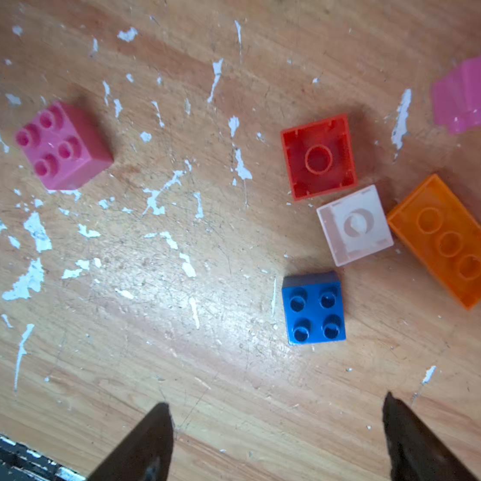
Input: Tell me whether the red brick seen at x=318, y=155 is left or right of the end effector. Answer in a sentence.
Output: To reach the red brick seen at x=318, y=155, the hand has to go right.
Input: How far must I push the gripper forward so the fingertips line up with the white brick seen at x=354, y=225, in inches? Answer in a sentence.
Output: Along where the gripper points, the separation between its tips and the white brick seen at x=354, y=225 is 3.2in.
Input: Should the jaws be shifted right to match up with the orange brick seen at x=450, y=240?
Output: Yes
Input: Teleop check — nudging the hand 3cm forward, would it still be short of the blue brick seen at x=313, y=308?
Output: Yes
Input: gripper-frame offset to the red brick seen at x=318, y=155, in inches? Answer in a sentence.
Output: The TCP reaches the red brick seen at x=318, y=155 after a tool-frame translation of 0.7in to the right, 2.5in up and 3.4in forward.
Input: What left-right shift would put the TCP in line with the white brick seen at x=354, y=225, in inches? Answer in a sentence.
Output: The off-center distance of the white brick seen at x=354, y=225 from the gripper centerline is 1.5in to the right.
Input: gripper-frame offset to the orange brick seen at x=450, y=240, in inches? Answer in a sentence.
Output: Using the gripper's own axes, the move from the fingertips to the orange brick seen at x=450, y=240 is 3.5in to the right, 1.0in up and 3.0in forward.
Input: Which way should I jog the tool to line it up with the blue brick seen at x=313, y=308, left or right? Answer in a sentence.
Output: The side of the gripper that the blue brick seen at x=313, y=308 is on is the right.
